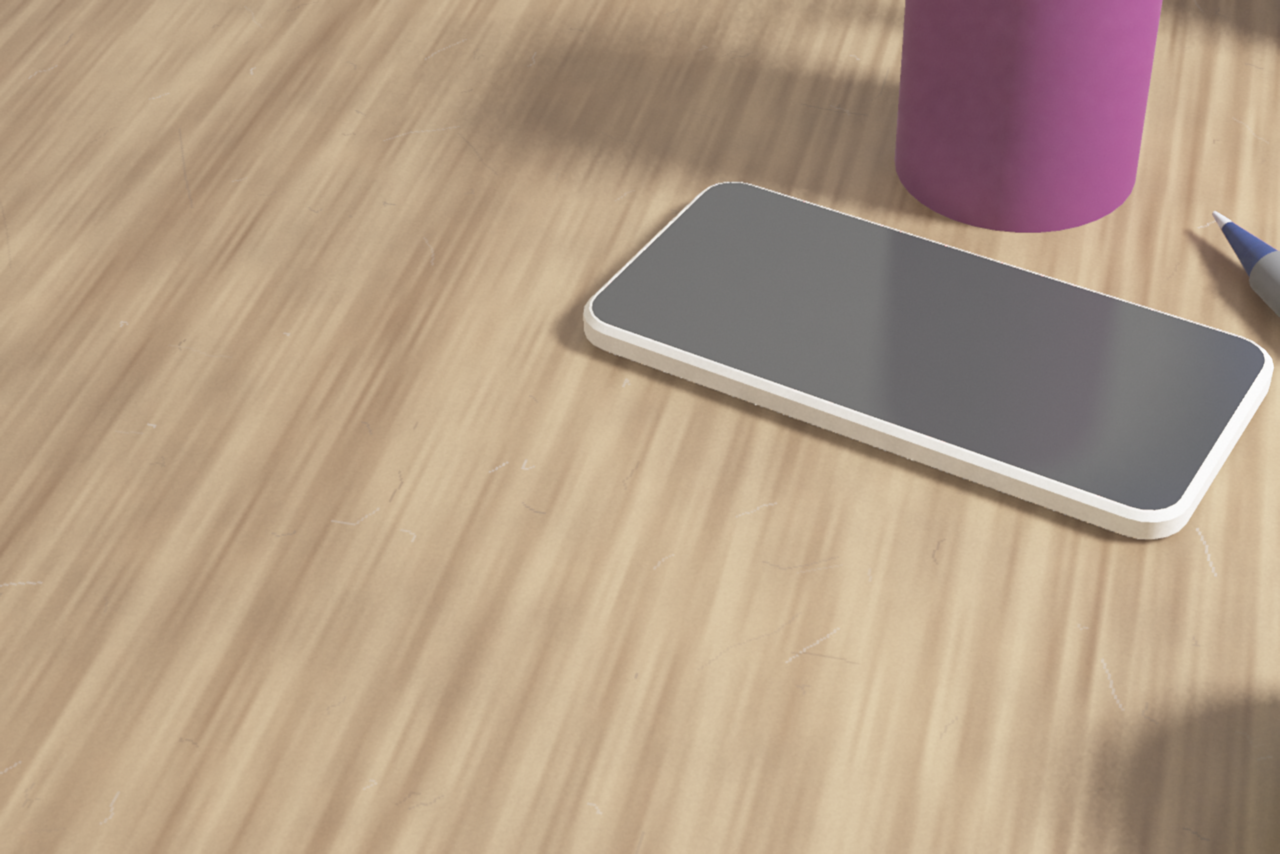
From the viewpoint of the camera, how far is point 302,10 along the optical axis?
0.688m

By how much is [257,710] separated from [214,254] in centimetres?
16.7

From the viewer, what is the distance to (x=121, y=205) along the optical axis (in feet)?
1.987

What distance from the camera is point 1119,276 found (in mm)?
574

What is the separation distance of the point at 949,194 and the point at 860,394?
0.296 ft

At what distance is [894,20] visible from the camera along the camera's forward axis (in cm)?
67.8

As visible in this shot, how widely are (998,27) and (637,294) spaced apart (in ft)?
0.363

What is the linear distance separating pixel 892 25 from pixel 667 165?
10.2 centimetres

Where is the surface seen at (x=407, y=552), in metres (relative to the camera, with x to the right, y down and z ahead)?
(-0.051, 0.028, 0.497)

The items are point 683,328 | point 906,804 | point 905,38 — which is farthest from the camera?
point 905,38

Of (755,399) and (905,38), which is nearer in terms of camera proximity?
(755,399)

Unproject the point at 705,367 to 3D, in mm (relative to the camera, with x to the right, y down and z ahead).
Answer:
(16, -14, 535)

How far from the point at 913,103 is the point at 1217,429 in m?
0.129

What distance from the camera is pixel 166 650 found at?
474mm

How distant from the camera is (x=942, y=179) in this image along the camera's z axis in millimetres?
590

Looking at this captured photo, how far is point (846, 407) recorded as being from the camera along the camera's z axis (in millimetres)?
521

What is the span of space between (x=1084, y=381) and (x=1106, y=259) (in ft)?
0.209

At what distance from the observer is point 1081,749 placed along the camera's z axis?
0.448 metres

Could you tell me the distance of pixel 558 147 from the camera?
2.051 feet

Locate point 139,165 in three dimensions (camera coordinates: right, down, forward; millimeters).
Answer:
(-138, -72, 621)

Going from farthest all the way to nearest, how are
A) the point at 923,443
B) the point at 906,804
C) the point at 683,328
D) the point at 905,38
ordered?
1. the point at 905,38
2. the point at 683,328
3. the point at 923,443
4. the point at 906,804

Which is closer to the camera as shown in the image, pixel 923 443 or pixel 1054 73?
pixel 923 443

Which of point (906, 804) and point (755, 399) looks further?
point (755, 399)
